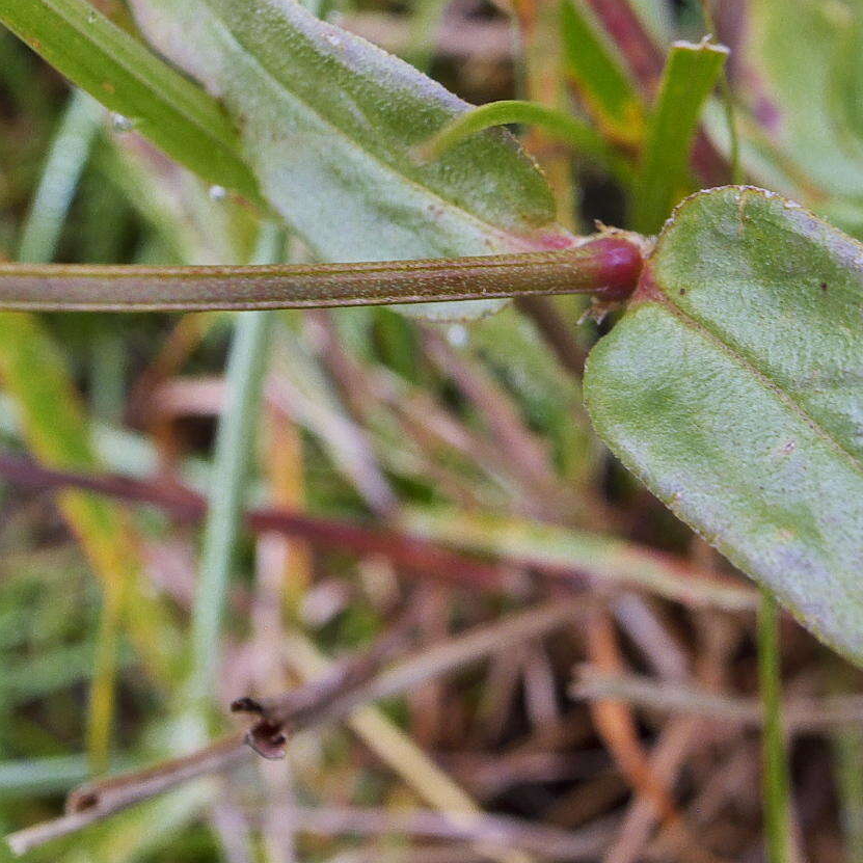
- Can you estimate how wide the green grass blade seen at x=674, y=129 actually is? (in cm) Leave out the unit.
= 0.3
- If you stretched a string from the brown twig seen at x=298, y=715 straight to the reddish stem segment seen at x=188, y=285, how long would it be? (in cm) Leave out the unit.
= 5.3
